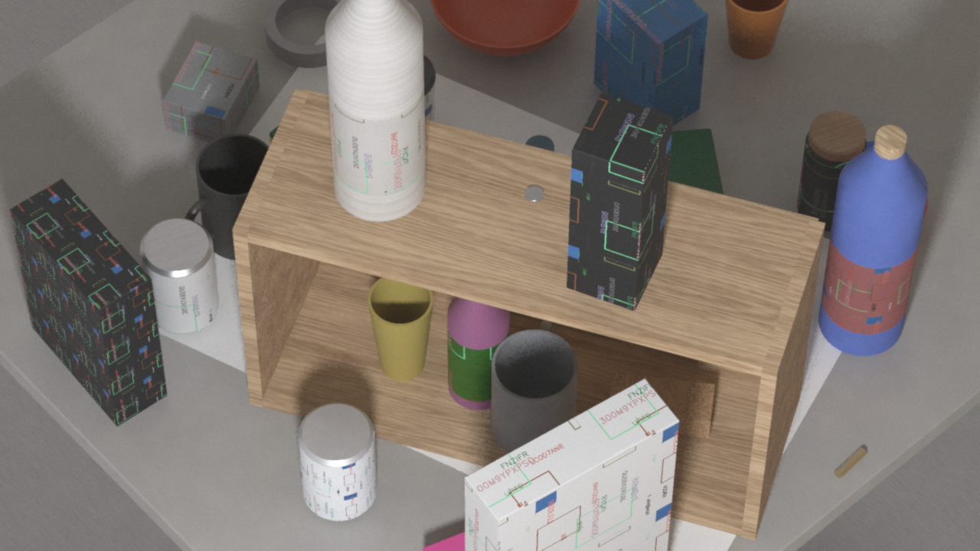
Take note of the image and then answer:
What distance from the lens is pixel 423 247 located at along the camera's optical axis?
10.310 ft

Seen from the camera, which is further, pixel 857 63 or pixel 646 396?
pixel 857 63

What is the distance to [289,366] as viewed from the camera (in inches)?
134.15

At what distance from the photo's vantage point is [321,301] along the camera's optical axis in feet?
11.334

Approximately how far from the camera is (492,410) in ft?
10.918

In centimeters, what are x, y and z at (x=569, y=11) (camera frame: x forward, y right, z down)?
(366.2, 8.7, -29.0)

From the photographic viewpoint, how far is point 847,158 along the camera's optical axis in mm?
3427

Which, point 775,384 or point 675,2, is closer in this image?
point 775,384

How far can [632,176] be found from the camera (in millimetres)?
2937

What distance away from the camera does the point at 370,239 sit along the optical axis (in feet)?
10.328

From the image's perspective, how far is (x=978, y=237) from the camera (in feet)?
11.566

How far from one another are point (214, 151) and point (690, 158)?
505 mm

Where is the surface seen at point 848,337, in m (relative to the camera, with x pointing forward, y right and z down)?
(3.414, 0.367, 0.064)

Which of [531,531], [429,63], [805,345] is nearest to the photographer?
[531,531]

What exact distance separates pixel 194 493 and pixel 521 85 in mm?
619

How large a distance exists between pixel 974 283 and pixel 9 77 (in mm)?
1632

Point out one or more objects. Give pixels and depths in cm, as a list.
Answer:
- mug (531, 386): 338.1 cm

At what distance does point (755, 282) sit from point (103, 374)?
670 mm
